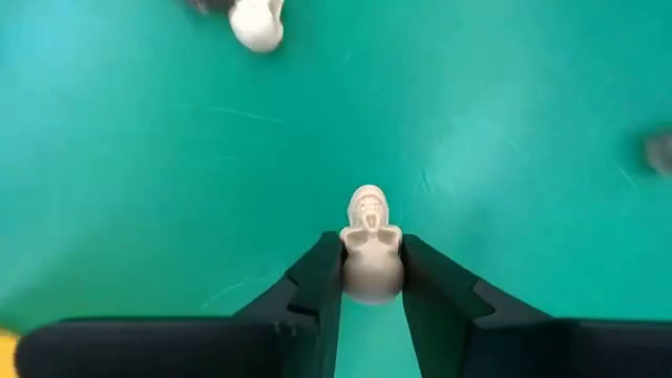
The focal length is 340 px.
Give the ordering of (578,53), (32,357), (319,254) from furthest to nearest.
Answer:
(578,53) > (319,254) > (32,357)

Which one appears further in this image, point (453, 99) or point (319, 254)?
point (453, 99)

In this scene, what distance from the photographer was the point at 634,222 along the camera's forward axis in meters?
0.153

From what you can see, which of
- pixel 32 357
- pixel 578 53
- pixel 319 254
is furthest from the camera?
pixel 578 53

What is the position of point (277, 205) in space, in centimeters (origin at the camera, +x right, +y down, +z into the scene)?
(-2.9, 0.7, 16.0)

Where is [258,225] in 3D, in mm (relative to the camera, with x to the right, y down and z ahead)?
(-38, 16, 160)

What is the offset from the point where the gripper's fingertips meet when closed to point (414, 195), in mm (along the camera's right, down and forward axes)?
(23, -16, 48)

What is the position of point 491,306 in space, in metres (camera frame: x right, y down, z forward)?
(0.027, 0.021, 0.061)

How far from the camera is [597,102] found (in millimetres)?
150

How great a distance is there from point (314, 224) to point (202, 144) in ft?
0.212

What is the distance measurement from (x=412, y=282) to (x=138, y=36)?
0.164m

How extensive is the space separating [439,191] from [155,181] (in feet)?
0.437

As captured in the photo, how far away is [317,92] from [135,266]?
0.120 metres

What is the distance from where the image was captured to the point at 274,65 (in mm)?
156

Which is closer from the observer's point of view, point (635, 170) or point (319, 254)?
point (319, 254)

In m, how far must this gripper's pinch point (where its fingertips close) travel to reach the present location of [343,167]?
0.057

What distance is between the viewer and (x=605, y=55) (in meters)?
0.149

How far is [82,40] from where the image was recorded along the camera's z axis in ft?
0.521

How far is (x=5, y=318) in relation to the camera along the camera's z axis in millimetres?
166

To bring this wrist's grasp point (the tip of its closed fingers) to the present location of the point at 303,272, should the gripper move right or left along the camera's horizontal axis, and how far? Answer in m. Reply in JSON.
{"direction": "left", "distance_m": 0.019}

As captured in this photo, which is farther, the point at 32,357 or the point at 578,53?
the point at 578,53

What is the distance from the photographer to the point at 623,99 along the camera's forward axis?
15.0 centimetres

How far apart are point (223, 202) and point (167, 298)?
5.5cm

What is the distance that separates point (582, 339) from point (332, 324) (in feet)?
0.186

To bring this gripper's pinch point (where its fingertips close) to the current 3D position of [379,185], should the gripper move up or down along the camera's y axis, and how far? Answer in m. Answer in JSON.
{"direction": "up", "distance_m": 0.021}

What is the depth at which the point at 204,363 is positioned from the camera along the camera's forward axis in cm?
3.5

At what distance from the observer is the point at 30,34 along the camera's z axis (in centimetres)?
16.0
